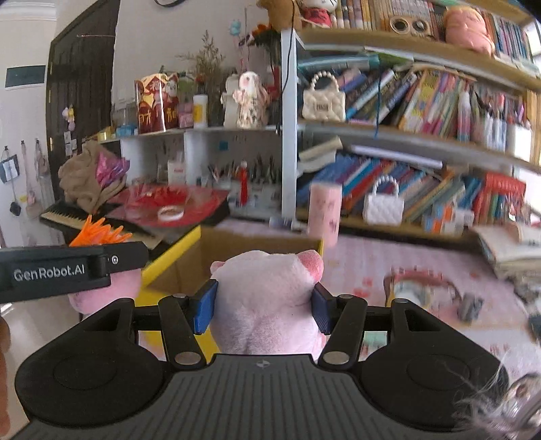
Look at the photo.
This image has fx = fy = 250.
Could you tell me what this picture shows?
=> A cluttered room or stall with shelves of books, plush toys and small bags, seen past a black gripper with a pale pink, bumpy object between its two sides.
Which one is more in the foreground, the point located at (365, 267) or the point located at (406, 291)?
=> The point located at (406, 291)
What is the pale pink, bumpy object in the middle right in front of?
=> A yellow box
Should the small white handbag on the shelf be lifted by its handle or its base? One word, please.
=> Handle
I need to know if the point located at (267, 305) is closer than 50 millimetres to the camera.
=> No
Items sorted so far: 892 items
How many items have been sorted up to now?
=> So far, 892 items have been sorted.
